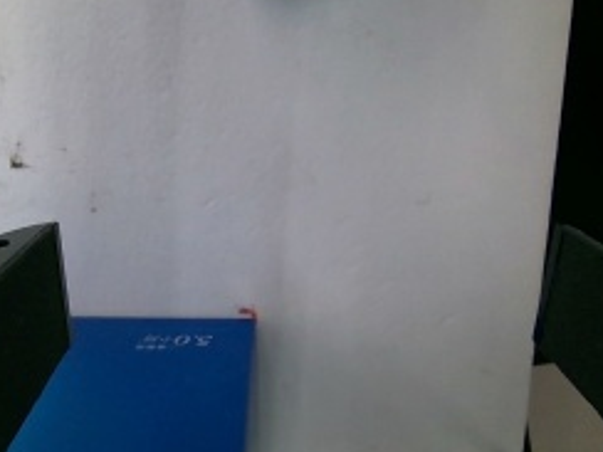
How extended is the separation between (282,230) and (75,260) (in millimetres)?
105

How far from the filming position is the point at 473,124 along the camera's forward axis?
10.12 inches

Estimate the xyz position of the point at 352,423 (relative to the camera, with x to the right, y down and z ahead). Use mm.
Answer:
(26, 105, 286)

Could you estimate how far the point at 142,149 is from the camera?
0.25m

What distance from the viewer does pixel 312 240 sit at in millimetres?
264

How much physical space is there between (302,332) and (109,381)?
103 mm

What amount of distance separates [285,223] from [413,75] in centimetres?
9.0

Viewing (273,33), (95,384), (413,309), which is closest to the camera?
(95,384)

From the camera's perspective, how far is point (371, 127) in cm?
25.4

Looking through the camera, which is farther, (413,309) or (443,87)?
(413,309)

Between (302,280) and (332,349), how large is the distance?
4.0 cm

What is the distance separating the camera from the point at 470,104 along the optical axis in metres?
0.26

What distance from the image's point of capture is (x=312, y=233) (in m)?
0.26

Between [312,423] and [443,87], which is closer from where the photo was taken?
[443,87]

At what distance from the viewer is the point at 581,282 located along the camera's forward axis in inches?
3.77

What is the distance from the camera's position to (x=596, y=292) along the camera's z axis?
9.2 centimetres

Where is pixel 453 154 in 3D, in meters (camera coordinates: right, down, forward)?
(0.071, -0.034, 0.260)

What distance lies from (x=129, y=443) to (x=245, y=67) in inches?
6.51

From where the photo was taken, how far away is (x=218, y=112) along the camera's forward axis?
0.25 meters

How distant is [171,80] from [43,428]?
15.6 cm

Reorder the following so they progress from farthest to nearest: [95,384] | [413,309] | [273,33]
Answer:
1. [413,309]
2. [273,33]
3. [95,384]

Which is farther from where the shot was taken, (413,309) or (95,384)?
(413,309)

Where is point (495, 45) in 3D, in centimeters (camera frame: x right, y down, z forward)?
(8.7, -8.1, 25.0)
